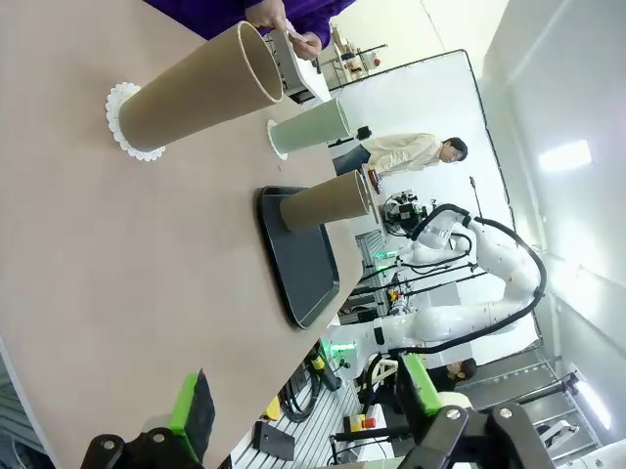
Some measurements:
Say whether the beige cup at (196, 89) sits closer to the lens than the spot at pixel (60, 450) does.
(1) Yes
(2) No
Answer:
2
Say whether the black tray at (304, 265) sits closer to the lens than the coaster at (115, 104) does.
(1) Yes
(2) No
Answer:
2
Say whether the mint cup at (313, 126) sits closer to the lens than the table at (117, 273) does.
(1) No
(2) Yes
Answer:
1
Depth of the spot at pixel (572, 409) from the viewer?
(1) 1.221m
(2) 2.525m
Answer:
2
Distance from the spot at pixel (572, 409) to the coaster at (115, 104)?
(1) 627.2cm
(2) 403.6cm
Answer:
2
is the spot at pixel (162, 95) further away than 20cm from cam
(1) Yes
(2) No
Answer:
1
